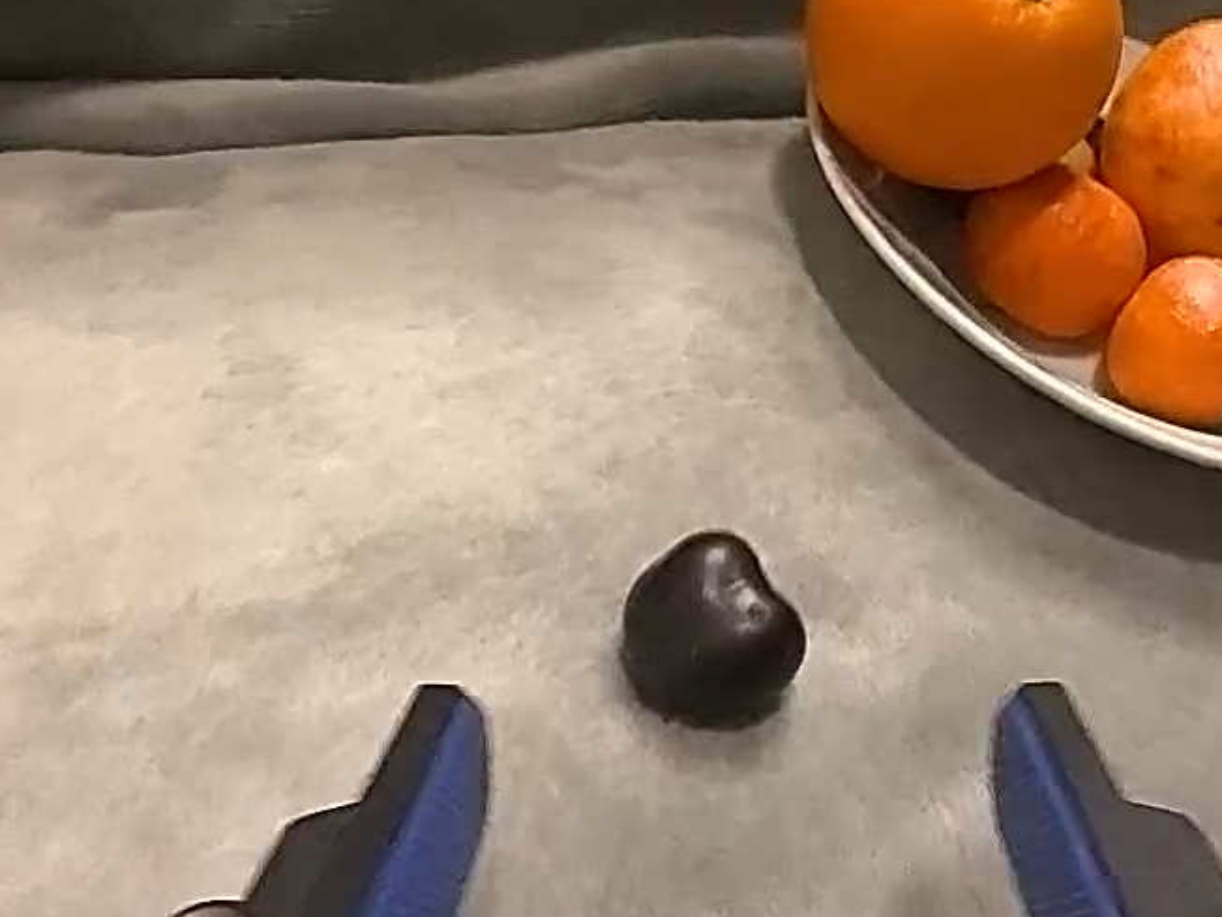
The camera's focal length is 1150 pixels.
What is the depth value of the dark fruit seen at <707, 634> (mm)?
Answer: Roughly 164 millimetres.
What's the actual width across the dark fruit seen at <707, 634> (mm)?
Answer: The dark fruit seen at <707, 634>: about 26 millimetres.
